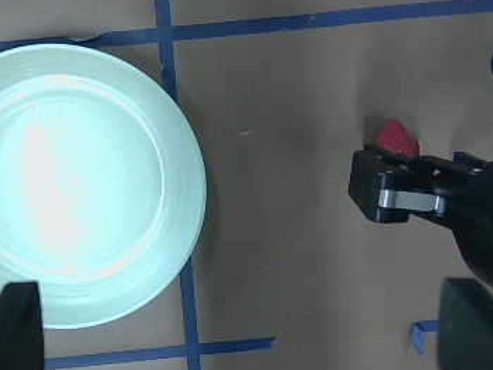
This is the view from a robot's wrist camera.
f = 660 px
left/right distance from the fingertips to the plate located at (x=58, y=170)
No need to be exact. Answer: Left 11 cm.
what's the forward distance to the plate located at (x=58, y=170) from the fingertips along the approach axis
No need to be exact. Answer: 30 cm.
